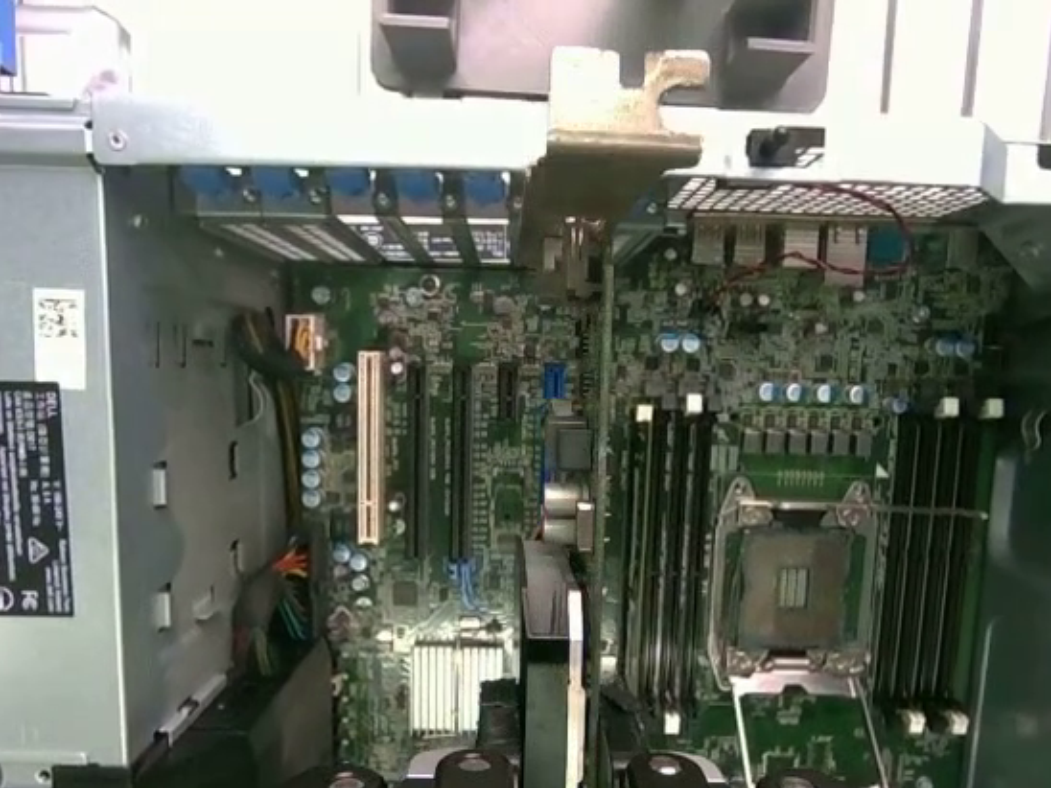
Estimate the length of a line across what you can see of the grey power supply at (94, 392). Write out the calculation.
True size ≈ 16.3 cm
Opposite edges: (94, 171), (94, 765)
Apparent size = 765 − 171 = 594 px
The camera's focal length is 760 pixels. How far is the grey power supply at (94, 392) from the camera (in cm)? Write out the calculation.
Distance = focal length × true size / apparent size = 760 × 16.3 / 594 = 20.9 cm
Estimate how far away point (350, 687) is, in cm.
36.1
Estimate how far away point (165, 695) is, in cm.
23.6
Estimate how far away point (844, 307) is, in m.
0.341
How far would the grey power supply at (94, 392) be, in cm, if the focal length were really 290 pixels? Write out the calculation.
Distance = focal length × true size / apparent size = 290 × 16.3 / 594 = 8.0 cm
